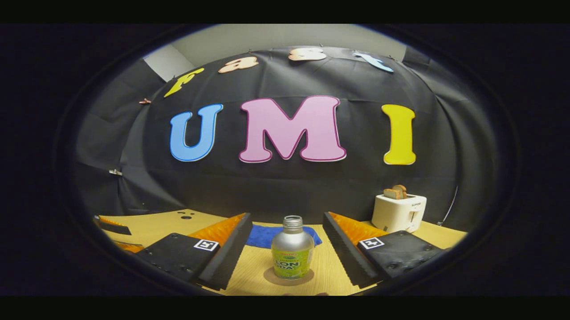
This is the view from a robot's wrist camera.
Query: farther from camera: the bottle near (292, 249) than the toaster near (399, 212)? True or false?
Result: false
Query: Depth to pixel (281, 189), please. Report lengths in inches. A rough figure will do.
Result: 20 in
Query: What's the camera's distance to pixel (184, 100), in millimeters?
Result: 482 mm
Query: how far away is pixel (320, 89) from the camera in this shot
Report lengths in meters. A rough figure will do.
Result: 0.47 m
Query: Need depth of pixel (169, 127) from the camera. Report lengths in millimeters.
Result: 467 mm
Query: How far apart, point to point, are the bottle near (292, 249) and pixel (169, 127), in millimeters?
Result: 703 mm
